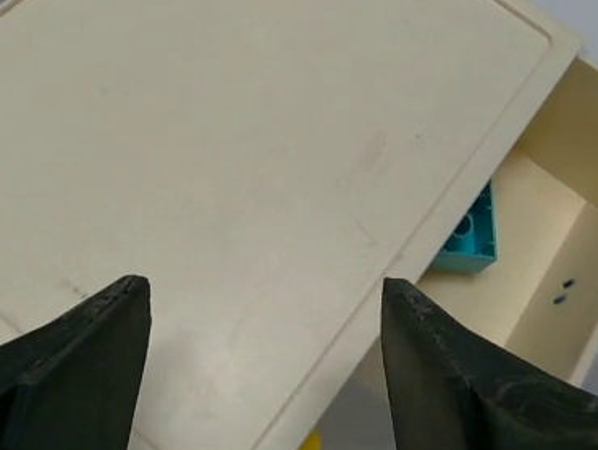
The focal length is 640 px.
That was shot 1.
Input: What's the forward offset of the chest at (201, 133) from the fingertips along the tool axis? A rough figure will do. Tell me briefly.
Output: About 0.07 m, forward only.
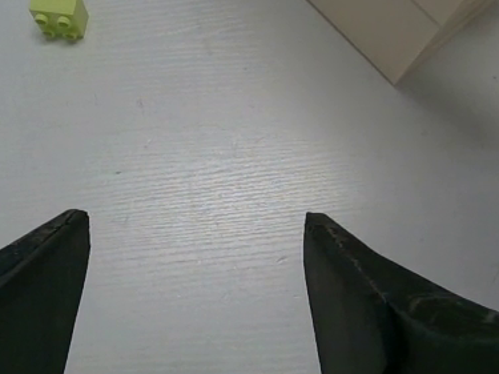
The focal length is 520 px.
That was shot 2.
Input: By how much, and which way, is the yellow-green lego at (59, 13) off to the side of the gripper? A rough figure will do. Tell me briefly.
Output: Around 0.10 m to the left.
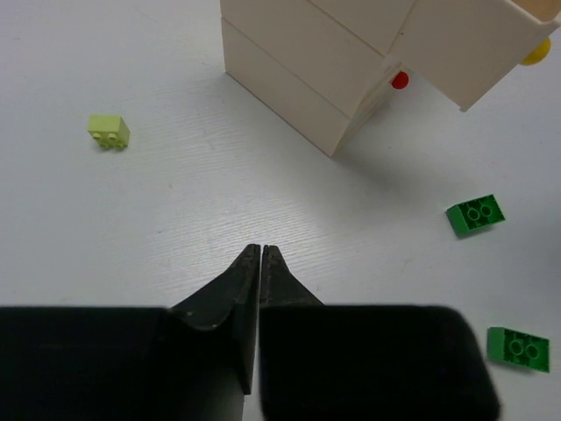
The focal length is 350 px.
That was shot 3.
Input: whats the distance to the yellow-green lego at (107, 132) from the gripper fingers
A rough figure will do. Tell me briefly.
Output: I'd put it at 0.28 m.
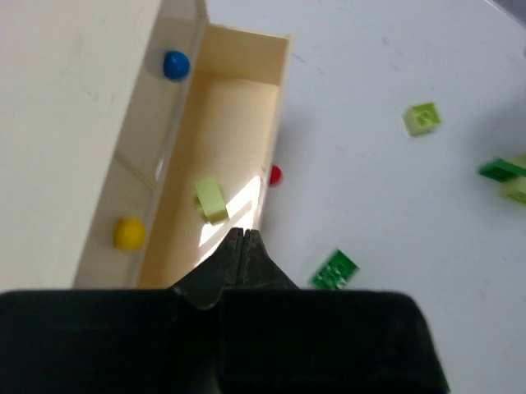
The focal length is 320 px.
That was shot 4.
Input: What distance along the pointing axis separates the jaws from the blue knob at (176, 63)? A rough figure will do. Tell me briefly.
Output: Still 0.11 m.
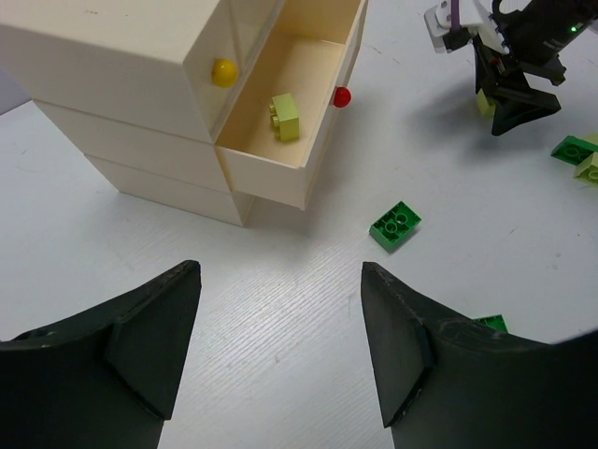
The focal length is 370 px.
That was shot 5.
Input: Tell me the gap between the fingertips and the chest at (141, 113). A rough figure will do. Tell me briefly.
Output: It measures 0.19 m.
